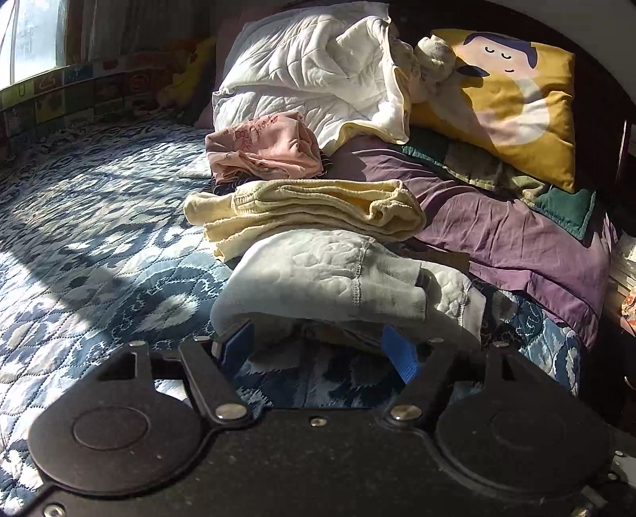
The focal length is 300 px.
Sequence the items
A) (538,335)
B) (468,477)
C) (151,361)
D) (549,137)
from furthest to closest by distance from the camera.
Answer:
(549,137), (538,335), (151,361), (468,477)

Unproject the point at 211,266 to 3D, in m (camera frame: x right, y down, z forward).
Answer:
(-0.139, 0.013, 0.365)

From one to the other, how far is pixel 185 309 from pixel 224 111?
54.3cm

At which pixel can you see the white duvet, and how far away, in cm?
(310, 72), 52.9 cm

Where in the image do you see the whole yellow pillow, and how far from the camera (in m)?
[509,100], 0.415 m

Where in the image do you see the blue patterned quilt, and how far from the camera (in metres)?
[99, 239], 0.388 metres

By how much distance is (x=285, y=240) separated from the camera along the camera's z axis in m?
0.28

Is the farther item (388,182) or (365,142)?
(365,142)

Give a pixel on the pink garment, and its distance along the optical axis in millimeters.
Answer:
(262, 147), 499 millimeters

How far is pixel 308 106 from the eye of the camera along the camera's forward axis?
22.27 inches

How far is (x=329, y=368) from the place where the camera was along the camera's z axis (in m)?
0.26

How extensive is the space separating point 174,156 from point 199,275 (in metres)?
0.55

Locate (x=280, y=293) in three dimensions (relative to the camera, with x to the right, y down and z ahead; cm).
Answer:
(-3.0, 2.9, 22.9)

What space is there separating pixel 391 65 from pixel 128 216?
528 mm

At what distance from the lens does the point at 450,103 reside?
1.546 ft

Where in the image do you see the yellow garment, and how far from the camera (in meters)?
(306,211), 0.311 meters

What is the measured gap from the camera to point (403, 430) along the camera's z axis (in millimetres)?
55

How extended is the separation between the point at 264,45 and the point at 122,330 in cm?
67.7

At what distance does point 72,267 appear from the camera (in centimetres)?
32.4

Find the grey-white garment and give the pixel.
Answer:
[338,275]

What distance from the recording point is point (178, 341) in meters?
0.26

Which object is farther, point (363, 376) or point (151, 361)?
point (363, 376)

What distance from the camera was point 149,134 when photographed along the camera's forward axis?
0.95 meters
